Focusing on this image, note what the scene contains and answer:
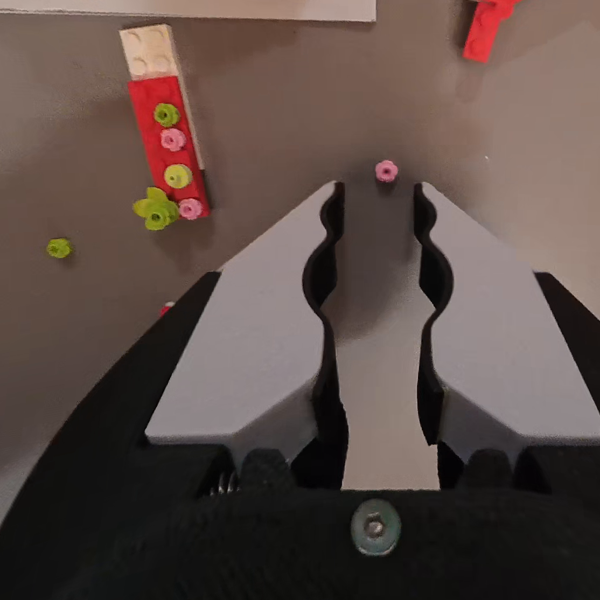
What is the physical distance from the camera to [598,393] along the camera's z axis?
65 millimetres

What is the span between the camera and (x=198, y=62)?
143mm

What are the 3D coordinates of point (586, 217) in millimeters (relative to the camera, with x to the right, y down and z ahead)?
(104, -29, 137)

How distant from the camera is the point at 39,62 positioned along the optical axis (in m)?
0.155

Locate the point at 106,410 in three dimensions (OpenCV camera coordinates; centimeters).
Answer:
(-2.8, 1.6, 7.8)

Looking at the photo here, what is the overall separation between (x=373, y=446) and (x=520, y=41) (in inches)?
6.71

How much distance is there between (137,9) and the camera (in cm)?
13.9

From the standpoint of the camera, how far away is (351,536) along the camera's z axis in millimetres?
55

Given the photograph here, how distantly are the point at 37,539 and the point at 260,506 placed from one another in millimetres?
28

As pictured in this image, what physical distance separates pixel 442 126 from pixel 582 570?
125 millimetres

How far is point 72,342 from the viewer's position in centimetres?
20.5

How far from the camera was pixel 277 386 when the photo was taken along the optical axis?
0.076m

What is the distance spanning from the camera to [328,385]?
7.8cm

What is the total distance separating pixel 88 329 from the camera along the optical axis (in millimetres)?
201

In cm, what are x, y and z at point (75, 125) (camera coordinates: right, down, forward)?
(-7.7, -6.4, 16.3)

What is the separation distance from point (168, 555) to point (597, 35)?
163 millimetres
